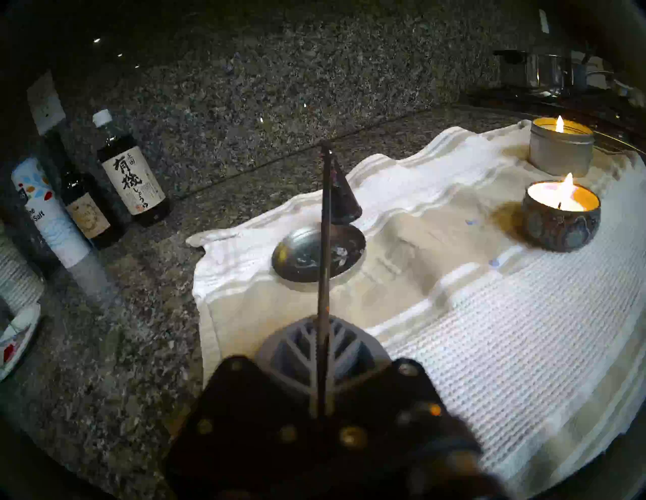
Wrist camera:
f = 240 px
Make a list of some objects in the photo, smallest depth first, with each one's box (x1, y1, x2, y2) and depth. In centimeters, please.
striped cloth towel: [187, 121, 646, 498]; 10.6 cm
lit candle: [527, 173, 590, 211]; 15.9 cm
round metal lid: [272, 225, 366, 283]; 21.6 cm
soy sauce bottle: [93, 109, 170, 227]; 33.7 cm

